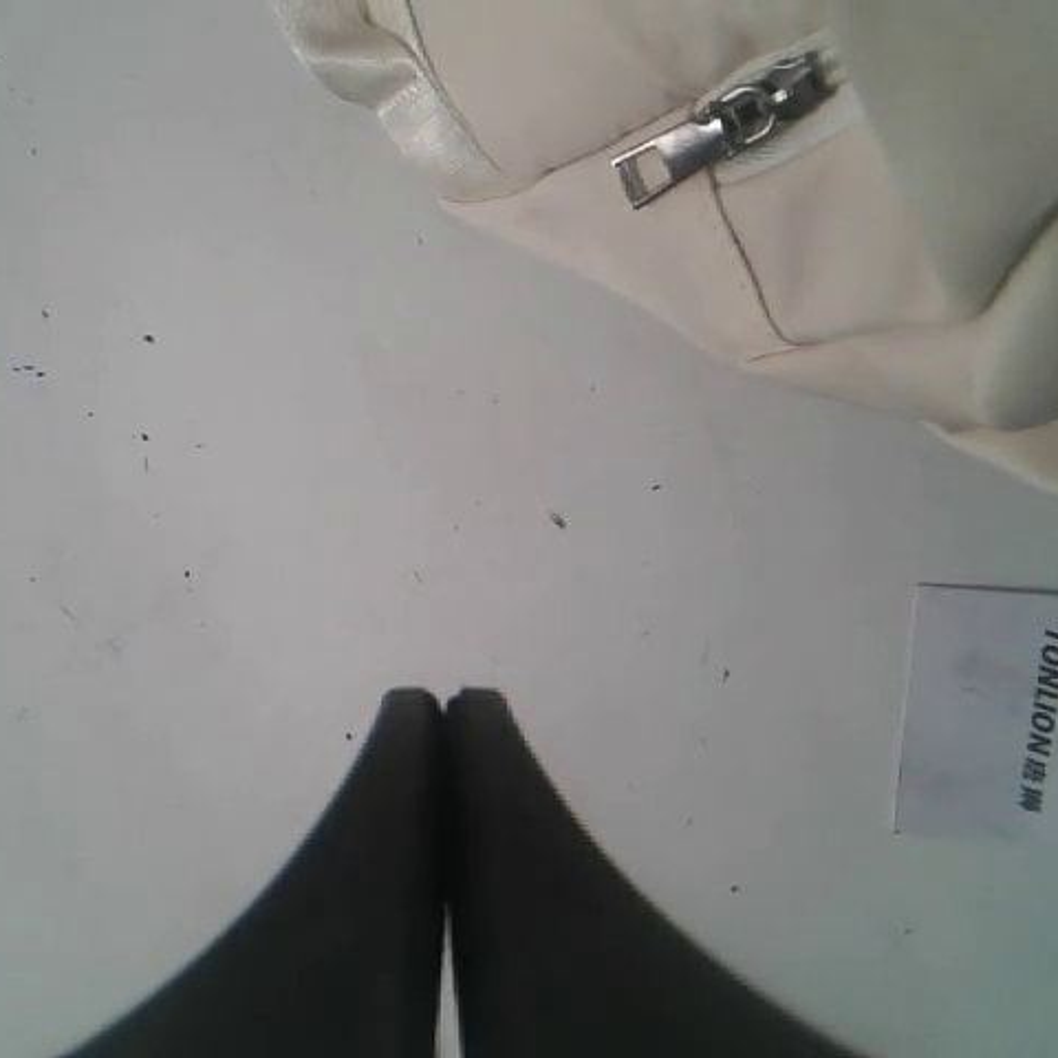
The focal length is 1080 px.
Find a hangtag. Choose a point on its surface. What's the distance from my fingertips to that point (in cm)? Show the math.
Where the fingertips would meet: at (441, 770), depth ≈ 12.0 cm
Hangtag: at (1015, 710), depth ≈ 28.2 cm
Ahead = object depth − fingertip depth = 28.2 − 12.0 = 16.2 cm
Right of the fingertips ≈ 15.0 cm
Down from the fingertips ≈ 2.7 cm
Distance = √(ahead² + right² + down²) = √(16.2² + 15.0² + 2.7²) = 22.2 cm
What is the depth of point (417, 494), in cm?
29.2
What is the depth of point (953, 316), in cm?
16.4
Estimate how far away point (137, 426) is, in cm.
29.9
